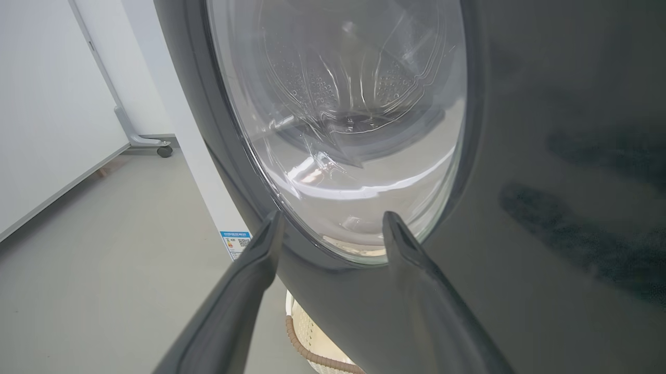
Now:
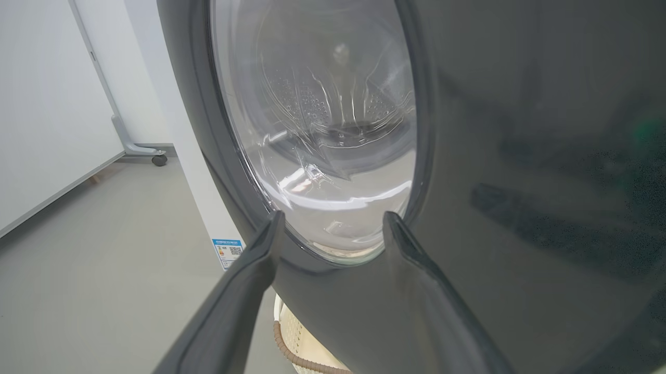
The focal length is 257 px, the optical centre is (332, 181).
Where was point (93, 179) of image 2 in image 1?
[100, 173]
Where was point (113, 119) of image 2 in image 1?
[116, 111]
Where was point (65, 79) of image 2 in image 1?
[64, 71]
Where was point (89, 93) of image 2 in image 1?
[90, 85]
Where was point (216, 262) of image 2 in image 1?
[225, 254]
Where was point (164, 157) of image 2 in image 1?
[169, 148]
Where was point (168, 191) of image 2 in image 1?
[174, 183]
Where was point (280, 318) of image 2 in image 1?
[292, 312]
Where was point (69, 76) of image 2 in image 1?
[68, 67]
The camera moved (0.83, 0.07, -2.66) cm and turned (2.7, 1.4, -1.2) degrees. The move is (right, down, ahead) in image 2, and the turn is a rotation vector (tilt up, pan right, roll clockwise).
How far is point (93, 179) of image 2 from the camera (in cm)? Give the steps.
Match in image 1: (100, 173)
Lens distortion: too large to triangulate
Depth by eye ≈ 108.1 cm
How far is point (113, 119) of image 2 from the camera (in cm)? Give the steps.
Match in image 1: (116, 111)
Lens distortion: small
Corrected for the turn = (116, 111) rotated by (-2.7, -1.4, 1.2) degrees = (109, 118)
Disparity in x = 109 − 113 = -4 px, too small to triangulate
Depth by eye ≈ 107.6 cm
